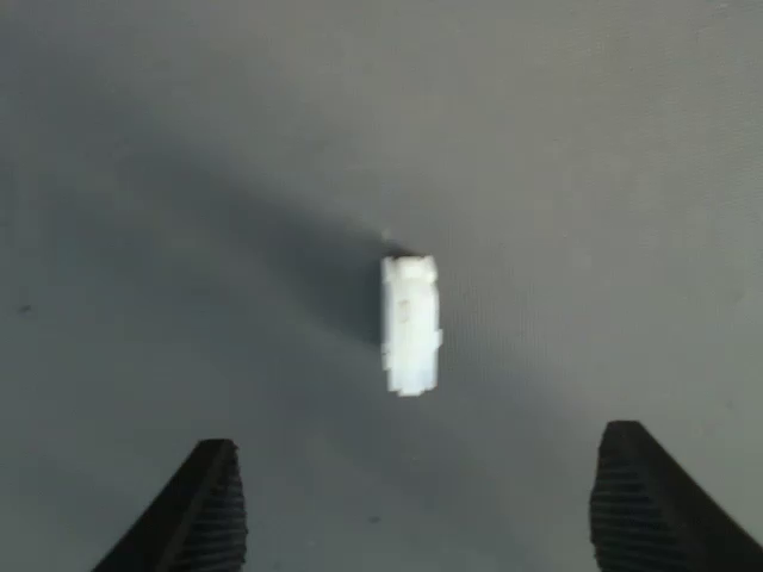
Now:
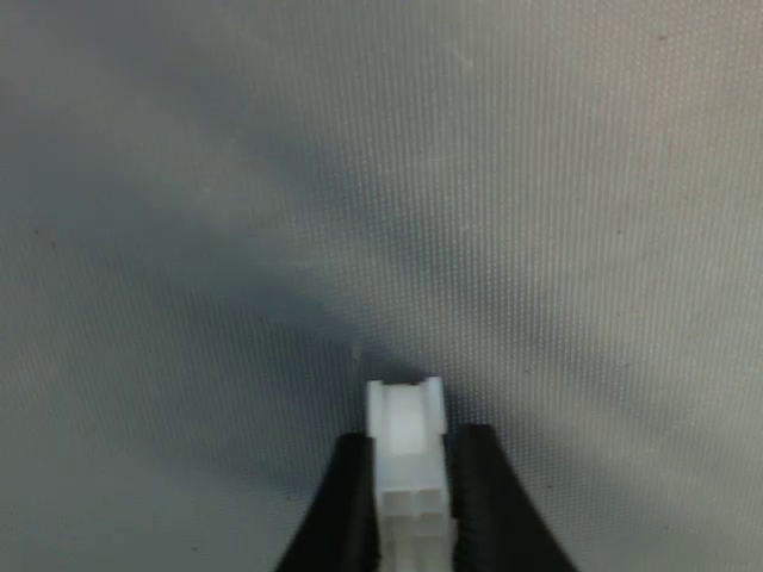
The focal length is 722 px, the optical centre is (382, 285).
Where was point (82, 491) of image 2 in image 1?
[193, 351]
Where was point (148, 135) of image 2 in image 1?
[256, 84]
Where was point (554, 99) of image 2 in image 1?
[510, 55]
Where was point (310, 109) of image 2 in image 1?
[359, 64]
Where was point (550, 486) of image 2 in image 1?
[522, 335]
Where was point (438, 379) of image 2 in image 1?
[442, 252]
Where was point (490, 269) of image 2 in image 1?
[475, 171]
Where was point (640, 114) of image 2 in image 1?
[563, 63]
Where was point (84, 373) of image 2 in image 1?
[202, 256]
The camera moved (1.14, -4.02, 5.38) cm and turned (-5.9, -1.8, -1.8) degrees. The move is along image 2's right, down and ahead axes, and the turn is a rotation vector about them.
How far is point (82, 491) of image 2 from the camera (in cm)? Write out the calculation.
Match in image 1: (193, 351)
Lens distortion: small
Without the rotation = (193, 351) rotated by (5.9, 1.8, 1.8) degrees = (217, 271)
Parallax in y = 271 - 491 = -220 px
Pixels from centre = 271 - 285 = -14 px
Depth = (focal length · move down - pixels from centre · move ahead) / parallax = (722 · (-4.02) - (-14) · 5.38) / (-220) = (-2902.44 - (-75.32)) / (-220) = -2827.12 / (-220) = 12.9 cm
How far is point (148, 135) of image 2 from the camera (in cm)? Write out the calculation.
Match in image 1: (256, 84)
Lens distortion: small
Without the rotation = (256, 84) rotated by (5.9, 1.8, 1.8) degrees = (283, -1)
Parallax in y = -1 - 135 = -136 px
Pixels from centre = -1 - 285 = -286 px
Depth = (focal length · move down - pixels from centre · move ahead) / parallax = (722 · (-4.02) - (-286) · 5.38) / (-136) = (-2902.44 - (-1538.68)) / (-136) = -1363.76 / (-136) = 10.0 cm
